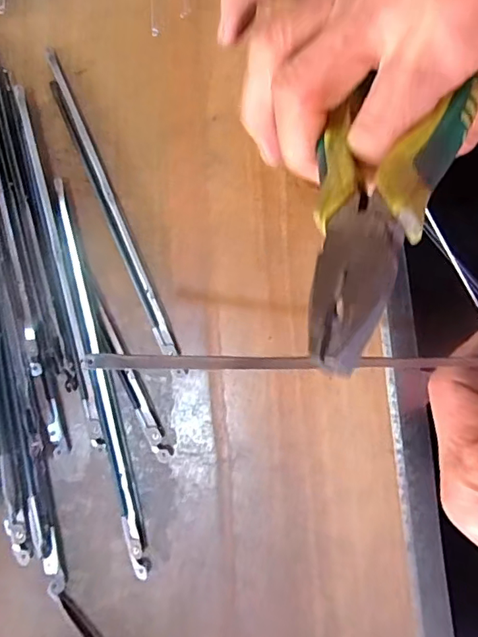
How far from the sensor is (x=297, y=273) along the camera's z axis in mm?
259

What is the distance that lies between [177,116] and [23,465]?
0.187m

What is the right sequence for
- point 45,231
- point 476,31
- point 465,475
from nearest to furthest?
1. point 476,31
2. point 465,475
3. point 45,231

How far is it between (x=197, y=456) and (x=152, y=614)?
2.78 inches

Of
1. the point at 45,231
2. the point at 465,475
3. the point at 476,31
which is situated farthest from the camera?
the point at 45,231

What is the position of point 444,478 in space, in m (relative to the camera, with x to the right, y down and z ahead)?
(0.077, 0.056, 0.206)

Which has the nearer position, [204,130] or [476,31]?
[476,31]

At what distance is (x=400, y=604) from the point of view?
0.862 ft

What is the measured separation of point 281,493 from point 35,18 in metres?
0.282

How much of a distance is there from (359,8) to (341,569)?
0.787 ft

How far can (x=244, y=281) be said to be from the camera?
0.847ft

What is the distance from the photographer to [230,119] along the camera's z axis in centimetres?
25.5

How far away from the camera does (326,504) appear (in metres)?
0.259

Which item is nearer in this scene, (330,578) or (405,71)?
(405,71)

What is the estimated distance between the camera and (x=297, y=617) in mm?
262

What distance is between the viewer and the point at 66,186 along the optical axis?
257mm

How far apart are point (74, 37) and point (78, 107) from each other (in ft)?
0.138

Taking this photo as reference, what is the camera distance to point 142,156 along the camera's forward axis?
255mm

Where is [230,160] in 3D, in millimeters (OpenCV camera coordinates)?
(-5, -87, 255)

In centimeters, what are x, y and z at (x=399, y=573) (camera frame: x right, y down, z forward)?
(7.4, 11.1, 26.2)

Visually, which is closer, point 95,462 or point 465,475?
point 465,475

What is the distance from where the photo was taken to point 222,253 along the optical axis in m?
0.257

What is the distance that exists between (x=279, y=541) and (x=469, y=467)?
0.101 m
